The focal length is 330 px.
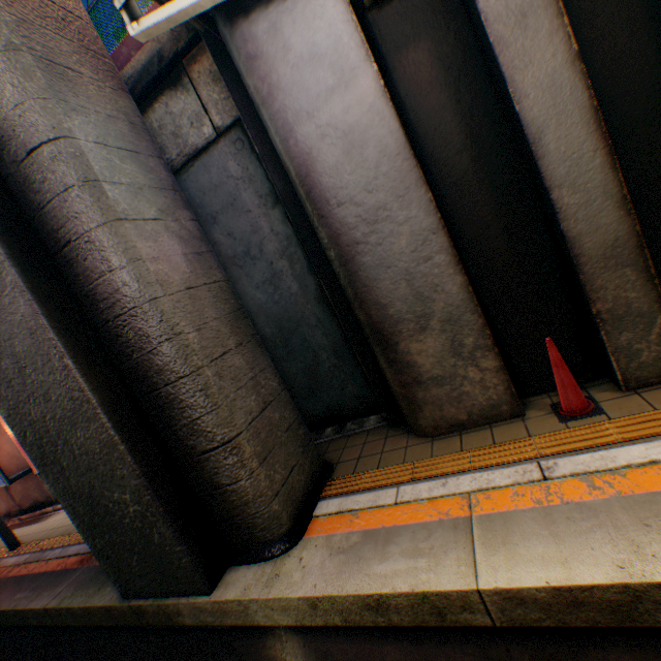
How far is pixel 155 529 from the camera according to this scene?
336 centimetres

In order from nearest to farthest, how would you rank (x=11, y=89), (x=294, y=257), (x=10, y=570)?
(x=11, y=89) < (x=294, y=257) < (x=10, y=570)

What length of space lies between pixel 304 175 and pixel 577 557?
407cm

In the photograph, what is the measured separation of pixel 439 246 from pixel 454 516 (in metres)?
2.59

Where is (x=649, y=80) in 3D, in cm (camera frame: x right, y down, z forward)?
(280, -220, 290)

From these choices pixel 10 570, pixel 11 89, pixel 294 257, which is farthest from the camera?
pixel 10 570

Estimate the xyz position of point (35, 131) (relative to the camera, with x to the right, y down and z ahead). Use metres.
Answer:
(-2.61, -1.76, 2.92)

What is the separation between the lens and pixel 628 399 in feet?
10.5

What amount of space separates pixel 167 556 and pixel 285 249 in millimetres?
4010

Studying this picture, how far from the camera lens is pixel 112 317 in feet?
10.6

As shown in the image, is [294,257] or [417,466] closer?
[417,466]

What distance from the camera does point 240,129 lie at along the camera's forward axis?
466cm

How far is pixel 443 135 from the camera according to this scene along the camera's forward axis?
3.50m

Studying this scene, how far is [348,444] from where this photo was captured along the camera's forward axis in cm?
497

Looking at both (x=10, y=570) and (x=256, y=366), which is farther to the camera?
(x=10, y=570)

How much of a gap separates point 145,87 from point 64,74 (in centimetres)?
181

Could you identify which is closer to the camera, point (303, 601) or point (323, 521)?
point (303, 601)

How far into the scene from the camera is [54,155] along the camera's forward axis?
9.69 feet

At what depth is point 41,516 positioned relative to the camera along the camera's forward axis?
9305 millimetres

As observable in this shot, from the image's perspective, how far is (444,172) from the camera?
359cm

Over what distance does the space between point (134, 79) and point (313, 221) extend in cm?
353

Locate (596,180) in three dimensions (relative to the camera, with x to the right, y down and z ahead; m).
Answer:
(2.35, -1.33, 2.92)

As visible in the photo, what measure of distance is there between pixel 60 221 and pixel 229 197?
7.83 ft
